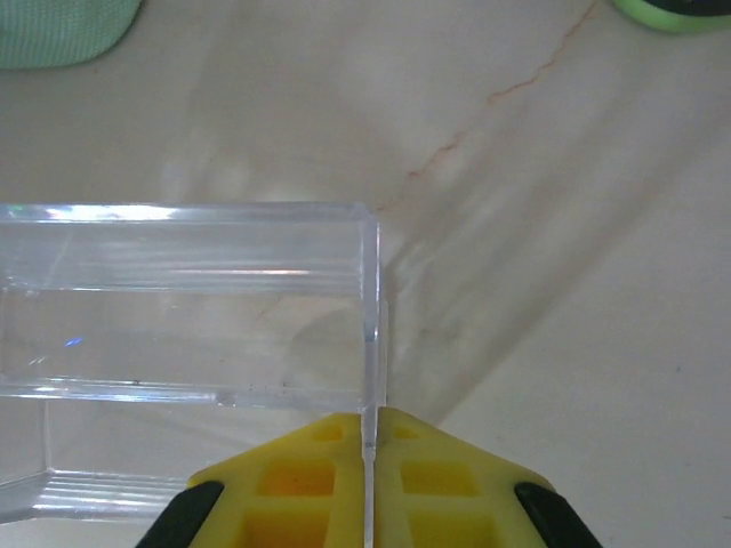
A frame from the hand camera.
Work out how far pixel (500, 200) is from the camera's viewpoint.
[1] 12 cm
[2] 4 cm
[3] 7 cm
1
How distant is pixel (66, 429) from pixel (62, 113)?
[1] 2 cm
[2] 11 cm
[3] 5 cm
2
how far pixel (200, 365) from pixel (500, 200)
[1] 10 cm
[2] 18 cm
1
